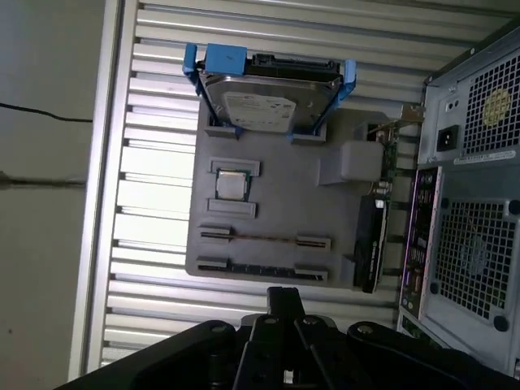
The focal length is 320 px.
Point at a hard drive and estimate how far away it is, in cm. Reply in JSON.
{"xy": [268, 101], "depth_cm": 25.6}
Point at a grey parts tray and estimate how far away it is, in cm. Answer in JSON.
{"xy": [276, 204], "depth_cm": 36.6}
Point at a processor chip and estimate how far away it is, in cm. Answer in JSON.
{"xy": [231, 185], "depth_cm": 35.8}
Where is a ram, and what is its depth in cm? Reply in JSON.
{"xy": [264, 237], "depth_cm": 36.6}
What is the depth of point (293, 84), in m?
0.221
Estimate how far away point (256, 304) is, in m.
0.375
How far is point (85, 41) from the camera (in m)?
1.155
